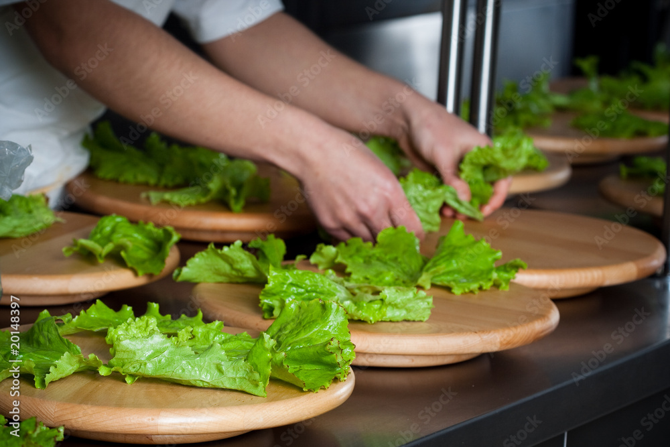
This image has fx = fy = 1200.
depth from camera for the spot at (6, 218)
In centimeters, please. About 123 cm.
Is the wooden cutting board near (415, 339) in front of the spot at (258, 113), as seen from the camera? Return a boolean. True
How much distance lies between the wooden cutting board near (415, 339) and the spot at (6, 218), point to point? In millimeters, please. About 464 mm.
